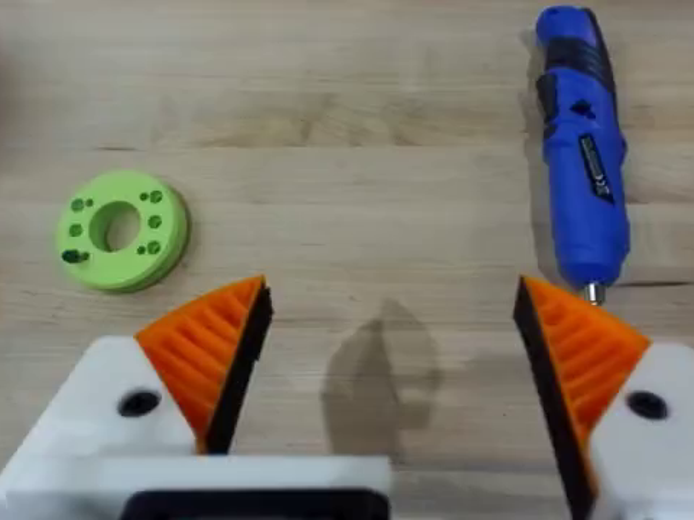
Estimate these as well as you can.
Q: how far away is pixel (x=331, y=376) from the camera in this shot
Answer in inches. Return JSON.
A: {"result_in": 14.2}
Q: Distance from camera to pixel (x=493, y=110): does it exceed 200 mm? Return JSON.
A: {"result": true}
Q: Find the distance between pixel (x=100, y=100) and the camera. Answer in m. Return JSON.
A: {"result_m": 0.438}
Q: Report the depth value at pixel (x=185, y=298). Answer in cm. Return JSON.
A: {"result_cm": 38.7}
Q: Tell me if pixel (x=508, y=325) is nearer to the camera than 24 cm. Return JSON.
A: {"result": false}
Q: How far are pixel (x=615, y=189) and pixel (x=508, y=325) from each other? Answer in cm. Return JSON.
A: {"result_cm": 11.2}
